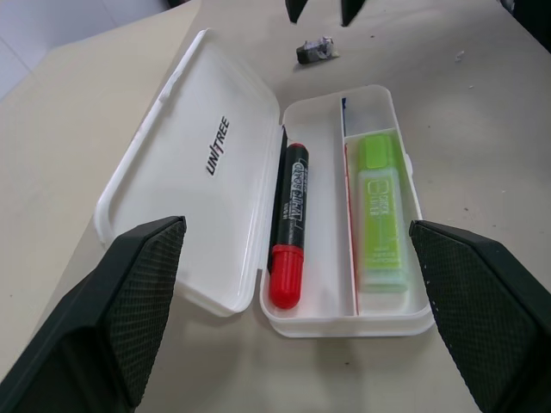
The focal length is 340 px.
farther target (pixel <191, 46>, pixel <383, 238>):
Pixel <191, 46>.
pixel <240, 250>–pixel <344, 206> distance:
7 centimetres.
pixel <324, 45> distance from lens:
33 centimetres.
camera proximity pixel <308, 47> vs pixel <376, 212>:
Pixel <376, 212>.
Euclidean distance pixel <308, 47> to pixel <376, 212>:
22 centimetres.
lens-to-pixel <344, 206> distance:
21 centimetres.
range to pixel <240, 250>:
19 centimetres.
